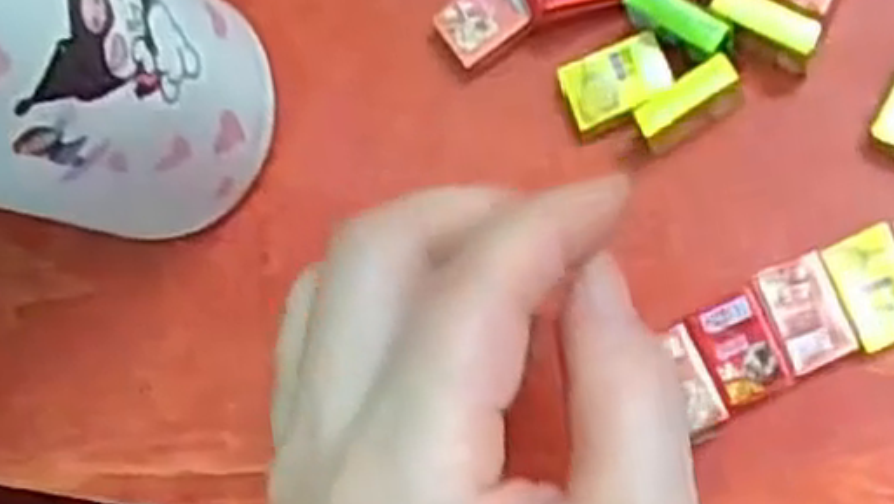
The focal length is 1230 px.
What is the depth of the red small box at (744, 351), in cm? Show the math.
Endpoints: (718, 302), (766, 399)
Actual span ≈ 2.5 cm
Apparent span = √((766 - 718)² + (399 - 302)²) = 108 px
Distance = focal length × actual span / apparent span = 1230 × 2.5 / 108 = 28.5 cm
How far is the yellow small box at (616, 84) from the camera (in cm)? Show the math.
Endpoints: (566, 106), (668, 61)
Actual span ≈ 2.7 cm
Apparent span = √((668 - 566)² + (106 - 61)²) = 111 px
Distance = focal length × actual span / apparent span = 1230 × 2.7 / 111 = 29.9 cm
